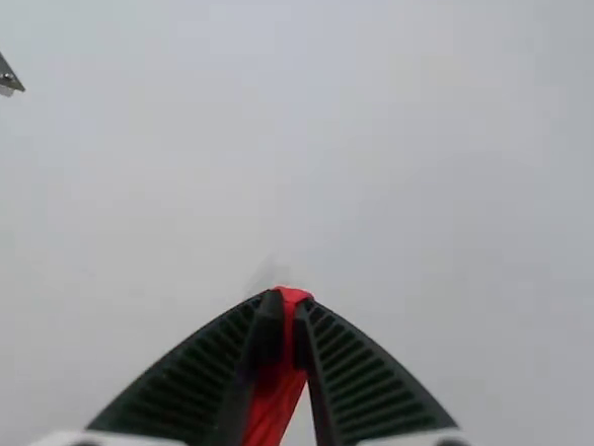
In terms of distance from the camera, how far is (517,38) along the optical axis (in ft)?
1.589

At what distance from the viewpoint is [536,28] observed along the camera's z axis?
1.594ft

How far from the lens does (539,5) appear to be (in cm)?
48.7

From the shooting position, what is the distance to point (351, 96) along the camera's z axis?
47.0cm

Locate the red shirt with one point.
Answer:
(284, 373)

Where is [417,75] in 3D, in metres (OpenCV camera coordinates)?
(0.127, -0.156, 0.476)

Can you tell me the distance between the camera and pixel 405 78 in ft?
1.558

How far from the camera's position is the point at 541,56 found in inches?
19.12

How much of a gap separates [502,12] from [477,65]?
0.215 ft

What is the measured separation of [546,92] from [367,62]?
0.201 m

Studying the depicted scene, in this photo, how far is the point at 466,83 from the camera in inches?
18.88

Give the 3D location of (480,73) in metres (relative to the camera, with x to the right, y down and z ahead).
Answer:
(0.197, -0.160, 0.481)

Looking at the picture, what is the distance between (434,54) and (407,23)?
0.139ft

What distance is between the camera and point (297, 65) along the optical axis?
0.467 m
